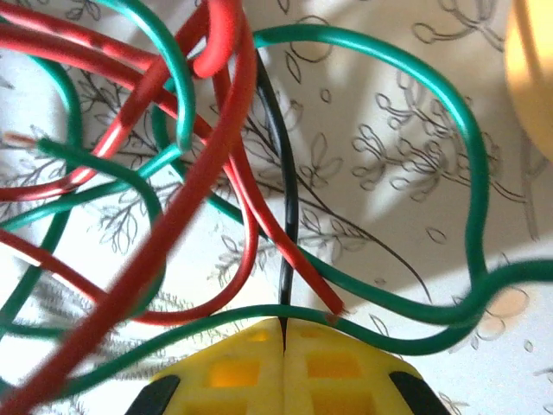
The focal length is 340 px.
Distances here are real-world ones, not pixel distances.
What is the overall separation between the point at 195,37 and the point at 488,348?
0.400ft

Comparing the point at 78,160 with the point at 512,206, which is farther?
the point at 512,206

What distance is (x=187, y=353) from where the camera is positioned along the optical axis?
3.93 inches

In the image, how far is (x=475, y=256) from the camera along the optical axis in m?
0.09

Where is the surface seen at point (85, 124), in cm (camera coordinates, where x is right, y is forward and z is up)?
(-4.3, 7.3, 1.8)

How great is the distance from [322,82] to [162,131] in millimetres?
37

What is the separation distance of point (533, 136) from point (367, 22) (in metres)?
0.04

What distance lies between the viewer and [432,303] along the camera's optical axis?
99 mm

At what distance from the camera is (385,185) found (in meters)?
0.08

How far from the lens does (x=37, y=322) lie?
9.3 cm

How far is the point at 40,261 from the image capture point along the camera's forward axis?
3.00 inches

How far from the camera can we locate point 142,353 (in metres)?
0.08

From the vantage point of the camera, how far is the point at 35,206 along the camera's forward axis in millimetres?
80

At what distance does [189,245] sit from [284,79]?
46 mm

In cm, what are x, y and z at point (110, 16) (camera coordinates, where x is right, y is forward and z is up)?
(-3.3, 6.6, 3.8)
